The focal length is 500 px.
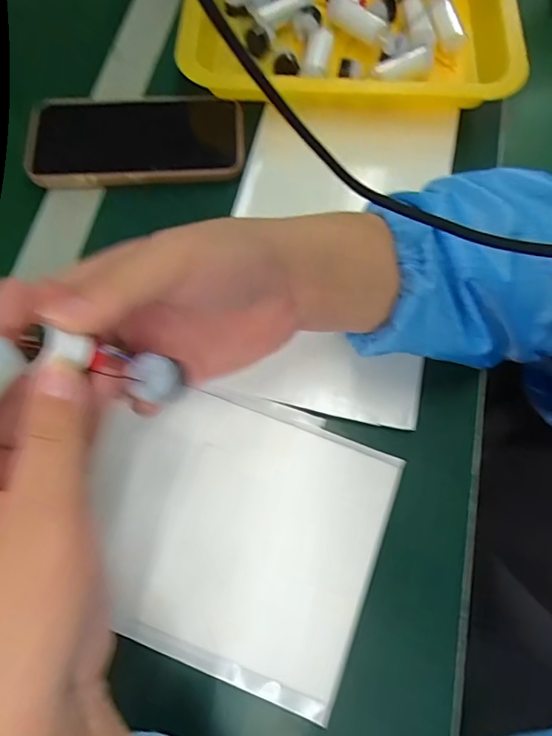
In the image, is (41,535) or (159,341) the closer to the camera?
(41,535)

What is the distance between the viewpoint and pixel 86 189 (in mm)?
385

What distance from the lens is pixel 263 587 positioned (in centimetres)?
29.3

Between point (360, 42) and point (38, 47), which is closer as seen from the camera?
point (360, 42)

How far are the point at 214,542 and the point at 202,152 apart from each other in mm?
316

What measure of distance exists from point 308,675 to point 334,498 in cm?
9.7

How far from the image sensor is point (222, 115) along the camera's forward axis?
1.347 ft

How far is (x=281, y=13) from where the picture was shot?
40.8cm

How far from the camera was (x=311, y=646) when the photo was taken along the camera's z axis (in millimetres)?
283

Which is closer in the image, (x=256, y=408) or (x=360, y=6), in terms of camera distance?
(x=256, y=408)

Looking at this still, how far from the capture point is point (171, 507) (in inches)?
11.71

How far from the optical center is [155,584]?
0.283 meters

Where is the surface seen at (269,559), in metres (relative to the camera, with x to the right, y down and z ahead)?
(-0.004, 0.114, 0.299)

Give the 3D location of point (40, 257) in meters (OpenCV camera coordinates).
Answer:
(-0.185, -0.086, 0.395)

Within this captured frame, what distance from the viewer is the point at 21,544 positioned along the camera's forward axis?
16.1cm

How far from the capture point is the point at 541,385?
386mm

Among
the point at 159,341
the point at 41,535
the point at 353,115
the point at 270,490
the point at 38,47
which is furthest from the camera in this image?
the point at 38,47

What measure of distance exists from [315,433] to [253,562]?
0.085 m

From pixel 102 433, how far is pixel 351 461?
150 mm

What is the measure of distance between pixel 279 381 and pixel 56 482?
17.9 centimetres

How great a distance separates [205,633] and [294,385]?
6.11 inches

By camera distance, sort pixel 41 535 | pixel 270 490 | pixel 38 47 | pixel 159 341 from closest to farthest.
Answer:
pixel 41 535 → pixel 159 341 → pixel 270 490 → pixel 38 47

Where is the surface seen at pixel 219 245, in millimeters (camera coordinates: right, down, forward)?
(-25, -55, 226)
